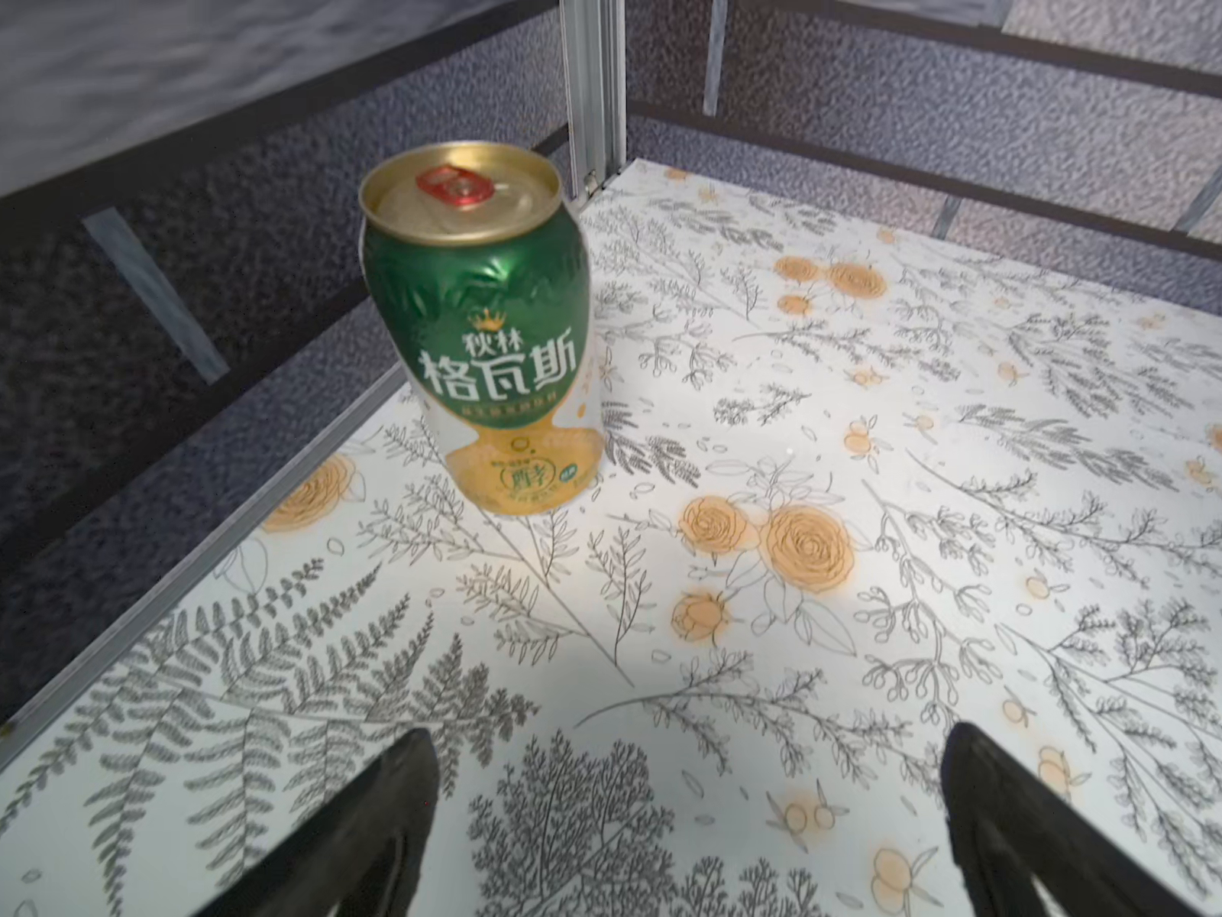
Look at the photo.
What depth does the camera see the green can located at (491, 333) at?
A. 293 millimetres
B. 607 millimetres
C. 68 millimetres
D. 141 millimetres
D. 141 millimetres
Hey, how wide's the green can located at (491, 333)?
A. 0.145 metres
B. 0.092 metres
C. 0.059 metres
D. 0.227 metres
C. 0.059 metres
